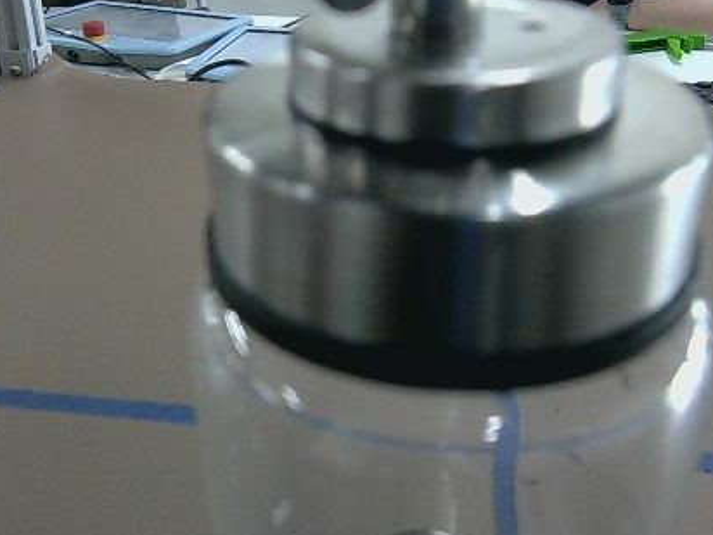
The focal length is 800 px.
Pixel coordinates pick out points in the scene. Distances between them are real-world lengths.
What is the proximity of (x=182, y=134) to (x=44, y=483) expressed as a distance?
1.079 feet

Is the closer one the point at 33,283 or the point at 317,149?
the point at 317,149

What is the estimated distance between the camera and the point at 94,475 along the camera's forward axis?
280 millimetres

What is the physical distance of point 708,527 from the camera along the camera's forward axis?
0.27 meters

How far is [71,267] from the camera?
400 millimetres

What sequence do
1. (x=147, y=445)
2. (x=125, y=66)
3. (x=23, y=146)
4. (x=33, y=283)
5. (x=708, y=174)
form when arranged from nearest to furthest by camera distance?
(x=147, y=445) → (x=33, y=283) → (x=708, y=174) → (x=23, y=146) → (x=125, y=66)

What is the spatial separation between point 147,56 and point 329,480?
0.84 m

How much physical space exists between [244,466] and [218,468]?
0.033 ft

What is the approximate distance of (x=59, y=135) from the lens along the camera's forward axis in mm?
552

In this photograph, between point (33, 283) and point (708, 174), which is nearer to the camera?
point (33, 283)

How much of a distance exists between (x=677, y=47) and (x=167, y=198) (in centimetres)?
89.4

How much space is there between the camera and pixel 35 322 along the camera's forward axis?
35.8 cm

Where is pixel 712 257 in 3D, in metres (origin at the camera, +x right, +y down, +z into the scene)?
(0.185, -0.006, 0.418)

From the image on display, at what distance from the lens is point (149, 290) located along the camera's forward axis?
0.38 metres

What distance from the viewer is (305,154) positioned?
1.036 feet

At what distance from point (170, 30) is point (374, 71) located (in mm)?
859

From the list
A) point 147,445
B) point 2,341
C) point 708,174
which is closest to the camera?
point 147,445

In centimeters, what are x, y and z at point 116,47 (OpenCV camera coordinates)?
(-30.8, -28.2, 100.9)

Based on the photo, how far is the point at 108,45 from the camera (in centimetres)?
101.6

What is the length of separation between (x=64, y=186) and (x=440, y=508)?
1.074ft

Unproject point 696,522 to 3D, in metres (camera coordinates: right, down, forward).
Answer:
(0.110, 0.082, 0.266)

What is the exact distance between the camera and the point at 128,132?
560 millimetres

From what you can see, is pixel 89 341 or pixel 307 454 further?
pixel 89 341
